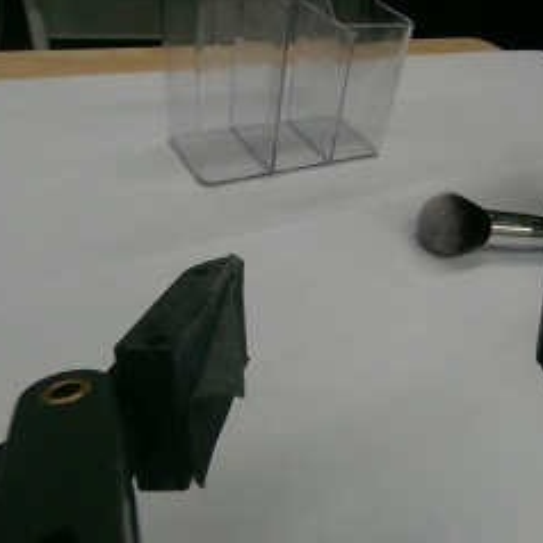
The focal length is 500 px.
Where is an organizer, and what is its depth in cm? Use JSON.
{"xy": [286, 62], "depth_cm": 24.9}
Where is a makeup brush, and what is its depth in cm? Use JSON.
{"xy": [459, 229], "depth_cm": 26.0}
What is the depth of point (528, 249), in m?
0.29
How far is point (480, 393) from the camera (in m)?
0.20
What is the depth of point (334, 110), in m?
0.29
